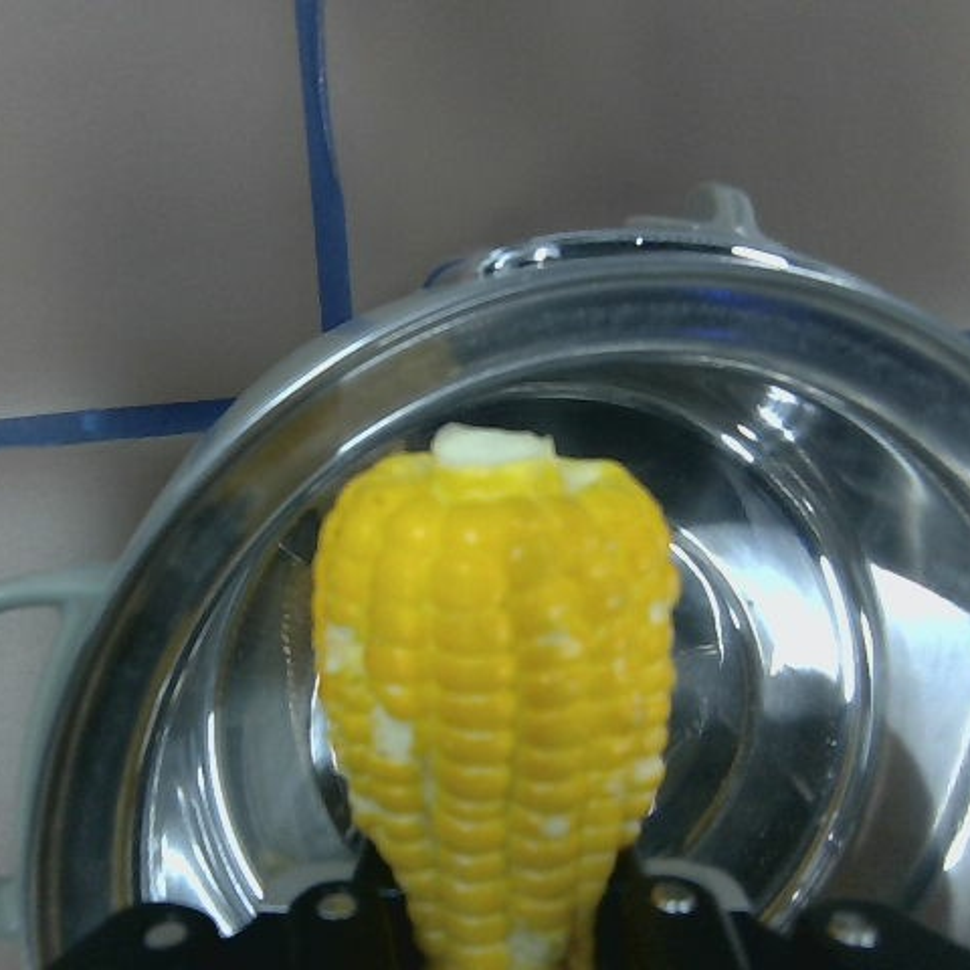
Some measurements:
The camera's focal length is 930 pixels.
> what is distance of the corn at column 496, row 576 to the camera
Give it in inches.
Around 4.7 in.
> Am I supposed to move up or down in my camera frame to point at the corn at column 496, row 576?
Up.
